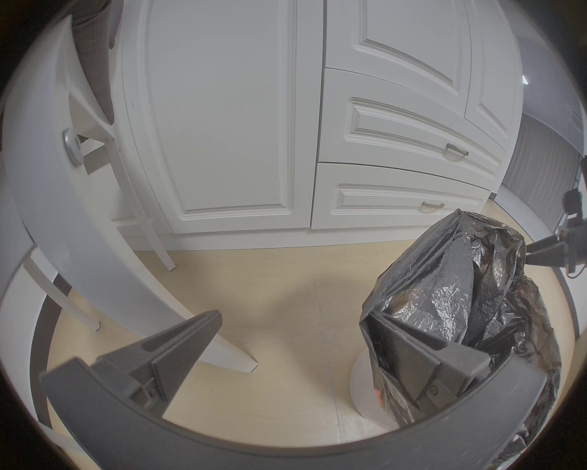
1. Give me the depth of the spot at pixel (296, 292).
378 mm.
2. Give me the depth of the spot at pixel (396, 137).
274 mm.
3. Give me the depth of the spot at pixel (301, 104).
233 mm.
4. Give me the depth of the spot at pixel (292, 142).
280 mm.
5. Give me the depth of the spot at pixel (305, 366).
252 mm.
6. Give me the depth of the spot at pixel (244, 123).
247 mm.
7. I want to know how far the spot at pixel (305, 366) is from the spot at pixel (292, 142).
About 437 mm.
